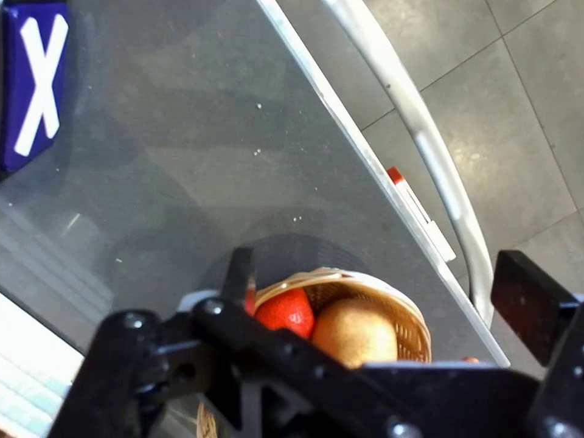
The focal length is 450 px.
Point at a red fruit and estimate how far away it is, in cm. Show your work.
Location: (287, 313)
Endpoints: (263, 303), (314, 316)
Apparent size = sqrt((314 - 263)^2 + (316 - 303)^2) = 53 px
Actual size ≈ 3.9 cm
Depth = focal length * actual size / apparent size = 450 * 3.9 / 53 = 33.1 cm
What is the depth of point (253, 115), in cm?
29.2
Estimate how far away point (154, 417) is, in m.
0.109
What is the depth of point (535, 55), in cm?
114.6
